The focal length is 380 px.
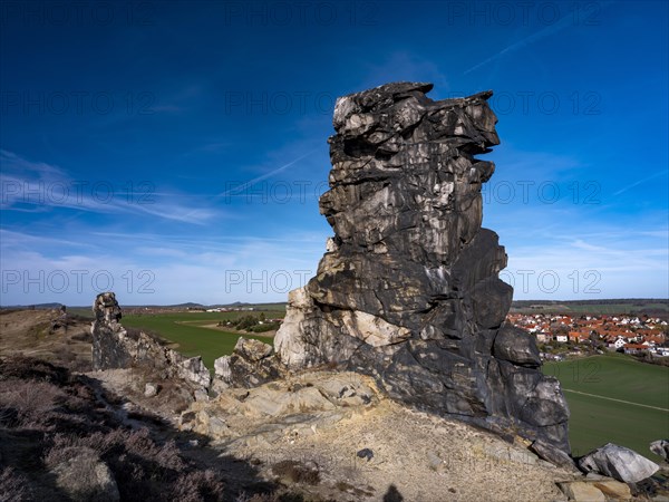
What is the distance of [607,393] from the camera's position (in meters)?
45.9

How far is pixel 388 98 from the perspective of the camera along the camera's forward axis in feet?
78.9

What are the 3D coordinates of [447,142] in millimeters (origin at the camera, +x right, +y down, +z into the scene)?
(6795, -6527, 23109)

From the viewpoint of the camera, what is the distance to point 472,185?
23.5 meters

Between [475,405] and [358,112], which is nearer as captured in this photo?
[475,405]

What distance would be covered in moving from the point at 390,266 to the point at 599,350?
74809 millimetres

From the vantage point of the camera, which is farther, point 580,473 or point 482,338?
point 482,338

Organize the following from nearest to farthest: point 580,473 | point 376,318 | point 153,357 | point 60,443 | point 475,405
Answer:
point 60,443 < point 580,473 < point 475,405 < point 376,318 < point 153,357

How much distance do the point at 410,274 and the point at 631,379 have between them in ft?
168

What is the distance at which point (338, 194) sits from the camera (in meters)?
26.2

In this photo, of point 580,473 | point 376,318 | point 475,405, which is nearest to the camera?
point 580,473

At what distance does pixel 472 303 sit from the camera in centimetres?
2327

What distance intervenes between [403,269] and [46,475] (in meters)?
18.1

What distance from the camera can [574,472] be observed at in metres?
16.3

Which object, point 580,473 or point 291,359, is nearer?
point 580,473

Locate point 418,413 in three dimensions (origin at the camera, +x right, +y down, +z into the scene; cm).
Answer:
(428, 825, 1958)

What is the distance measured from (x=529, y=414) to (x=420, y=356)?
21.0ft

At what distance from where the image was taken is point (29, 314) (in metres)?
62.8

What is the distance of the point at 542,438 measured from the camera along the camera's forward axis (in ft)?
64.7

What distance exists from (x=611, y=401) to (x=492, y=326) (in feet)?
98.5

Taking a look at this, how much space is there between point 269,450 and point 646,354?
83152 mm

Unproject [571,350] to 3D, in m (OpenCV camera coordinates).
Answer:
(46.79, 19.70, 76.00)

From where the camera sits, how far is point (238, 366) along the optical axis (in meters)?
24.7
